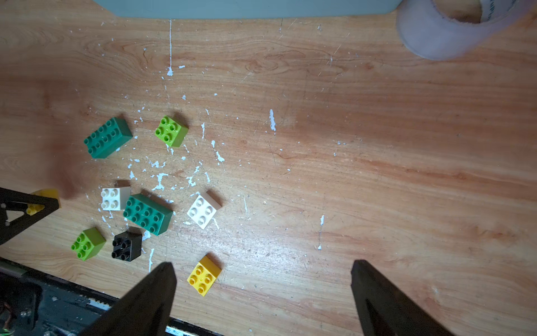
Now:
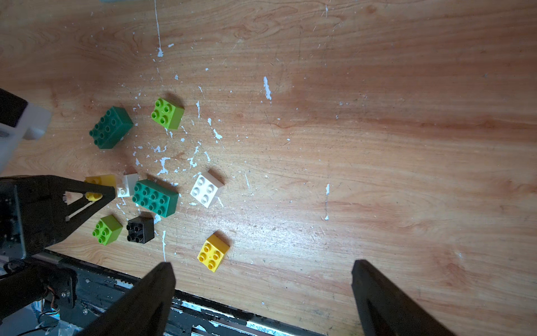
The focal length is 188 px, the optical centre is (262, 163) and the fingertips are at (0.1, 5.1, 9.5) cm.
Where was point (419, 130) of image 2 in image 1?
[404, 174]
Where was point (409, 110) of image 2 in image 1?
[397, 156]
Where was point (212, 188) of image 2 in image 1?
[210, 210]
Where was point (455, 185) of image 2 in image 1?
[433, 226]
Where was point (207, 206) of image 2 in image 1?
[203, 227]
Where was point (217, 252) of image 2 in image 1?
[209, 275]
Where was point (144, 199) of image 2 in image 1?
[136, 215]
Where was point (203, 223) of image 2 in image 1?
[195, 243]
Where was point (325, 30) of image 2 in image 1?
[328, 77]
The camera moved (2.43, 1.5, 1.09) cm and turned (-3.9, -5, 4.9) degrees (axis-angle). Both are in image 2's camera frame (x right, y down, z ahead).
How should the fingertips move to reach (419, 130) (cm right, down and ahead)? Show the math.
Same point in image 1: (404, 174)
Lens distortion: small, but non-square pixels can throw off triangulation
Depth ≈ 19.9 cm
Right of the camera ≈ 16.6 cm
Down from the camera ≈ -3.3 cm
Offset = (right, down, depth) − fingertips = (16.6, -3.3, 19.9) − (0.1, 5.1, 9.5) = (16.5, -8.4, 10.4) cm
Would closing now pinch that exact spot? no
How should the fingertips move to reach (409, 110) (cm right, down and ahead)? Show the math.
Same point in image 1: (397, 156)
Lens distortion: small, but non-square pixels can throw off triangulation
Depth ≈ 20.0 cm
Right of the camera ≈ 15.6 cm
Down from the camera ≈ -5.3 cm
Offset = (right, down, depth) − fingertips = (15.6, -5.3, 20.0) − (0.1, 5.1, 9.5) = (15.5, -10.4, 10.5) cm
Would closing now pinch that exact spot? no
